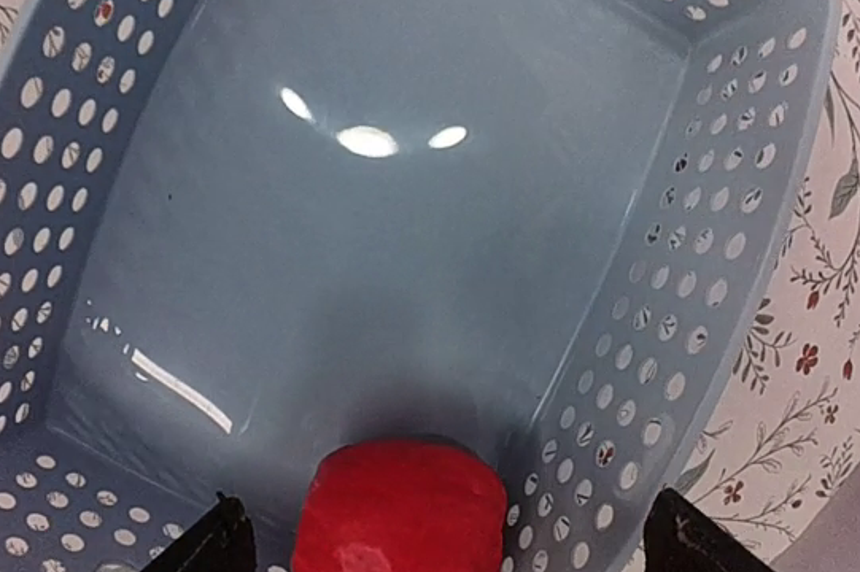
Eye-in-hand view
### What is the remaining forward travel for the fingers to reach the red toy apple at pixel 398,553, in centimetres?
I'd say 2.7 centimetres.

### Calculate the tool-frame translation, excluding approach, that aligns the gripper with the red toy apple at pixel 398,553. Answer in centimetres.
It's 1.4 centimetres left and 5.3 centimetres down.

